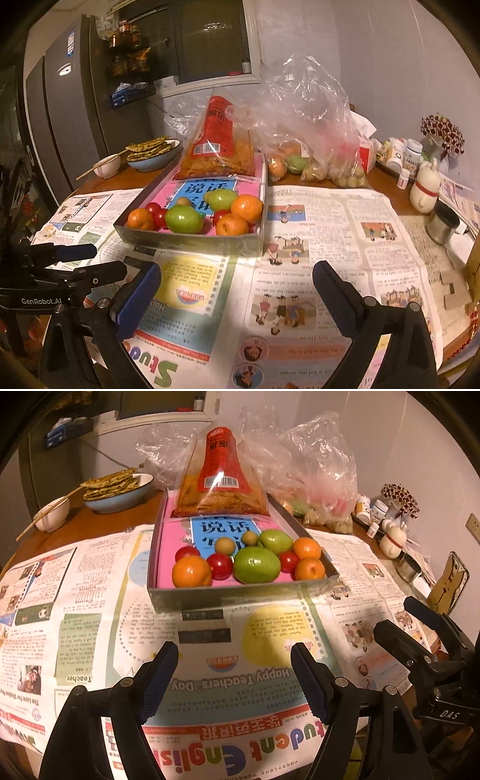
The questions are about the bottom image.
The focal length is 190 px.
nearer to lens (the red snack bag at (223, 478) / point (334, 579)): point (334, 579)
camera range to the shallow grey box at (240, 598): 19 cm
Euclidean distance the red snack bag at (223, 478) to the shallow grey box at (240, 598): 22 cm
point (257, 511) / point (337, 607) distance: 22 cm
